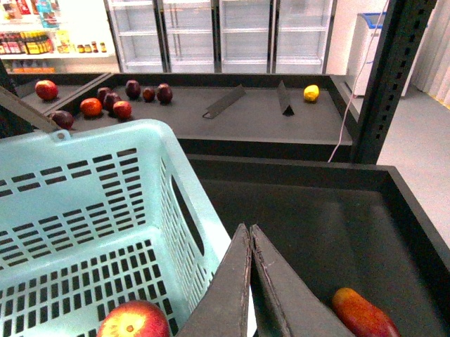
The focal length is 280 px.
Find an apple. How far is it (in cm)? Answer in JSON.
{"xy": [133, 320], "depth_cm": 29.3}
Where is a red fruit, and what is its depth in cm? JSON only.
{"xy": [46, 89], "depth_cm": 145.9}
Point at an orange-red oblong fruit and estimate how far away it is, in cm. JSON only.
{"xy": [363, 312], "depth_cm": 45.2}
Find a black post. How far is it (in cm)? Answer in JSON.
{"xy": [390, 78], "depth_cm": 63.9}
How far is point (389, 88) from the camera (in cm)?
65.3
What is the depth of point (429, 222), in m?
0.596
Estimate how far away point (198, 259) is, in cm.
28.6
